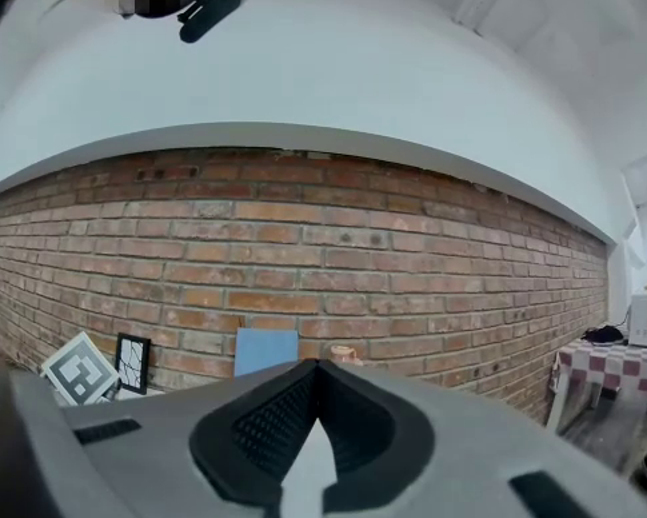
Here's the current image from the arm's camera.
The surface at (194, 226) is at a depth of 47.8 cm.
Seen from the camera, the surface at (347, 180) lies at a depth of 55.4 cm.
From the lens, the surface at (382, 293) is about 52.2 cm away.
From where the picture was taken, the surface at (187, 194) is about 48.7 cm away.
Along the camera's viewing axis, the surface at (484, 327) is 55.2 cm out.
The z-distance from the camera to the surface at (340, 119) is 42.4 cm.
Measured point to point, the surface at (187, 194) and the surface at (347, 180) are 45.8 cm apart.
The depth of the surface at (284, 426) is 7.2 cm.
